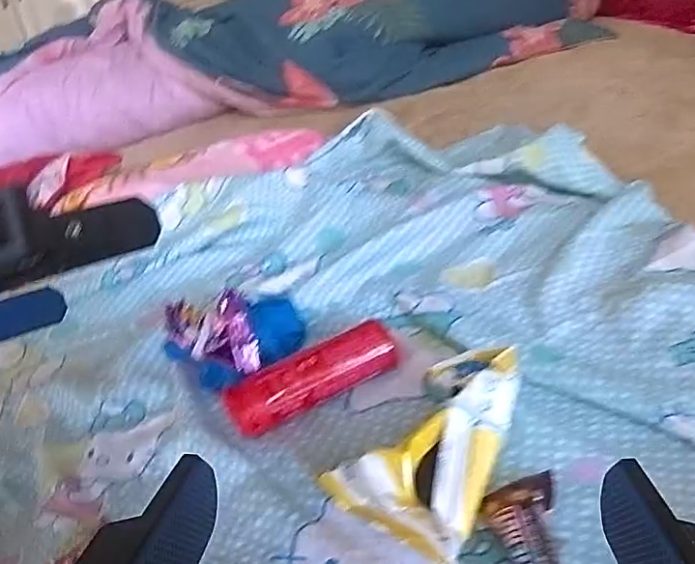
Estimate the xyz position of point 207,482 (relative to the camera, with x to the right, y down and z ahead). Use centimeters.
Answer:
(-2.9, 4.0, 11.3)

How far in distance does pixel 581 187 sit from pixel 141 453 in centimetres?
36.7

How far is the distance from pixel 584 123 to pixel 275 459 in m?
0.52

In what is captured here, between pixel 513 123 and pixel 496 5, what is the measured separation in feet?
1.35

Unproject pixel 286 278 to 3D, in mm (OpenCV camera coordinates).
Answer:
(-42, -3, 413)

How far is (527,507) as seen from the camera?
0.21 metres

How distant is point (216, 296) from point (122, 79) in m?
0.90

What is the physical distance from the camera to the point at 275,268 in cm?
44.2

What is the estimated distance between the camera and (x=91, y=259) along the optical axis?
0.17 m

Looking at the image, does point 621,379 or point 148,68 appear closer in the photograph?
point 621,379

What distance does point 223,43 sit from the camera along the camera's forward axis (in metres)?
1.05

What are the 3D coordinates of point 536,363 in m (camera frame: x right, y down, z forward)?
(0.094, 0.041, 0.284)

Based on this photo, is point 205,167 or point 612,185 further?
point 205,167

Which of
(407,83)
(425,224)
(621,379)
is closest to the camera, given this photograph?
(621,379)

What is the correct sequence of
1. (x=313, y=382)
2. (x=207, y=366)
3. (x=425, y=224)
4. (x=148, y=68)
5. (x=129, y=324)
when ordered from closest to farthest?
(x=313, y=382) → (x=207, y=366) → (x=425, y=224) → (x=129, y=324) → (x=148, y=68)

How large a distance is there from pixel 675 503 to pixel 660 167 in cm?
36.6

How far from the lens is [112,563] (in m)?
0.08

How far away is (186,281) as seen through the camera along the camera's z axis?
1.589 feet

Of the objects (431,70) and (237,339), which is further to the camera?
(431,70)

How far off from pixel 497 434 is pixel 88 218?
0.18 meters

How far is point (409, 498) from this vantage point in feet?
0.74

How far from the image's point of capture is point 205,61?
1.06 m

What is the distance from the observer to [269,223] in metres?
0.51
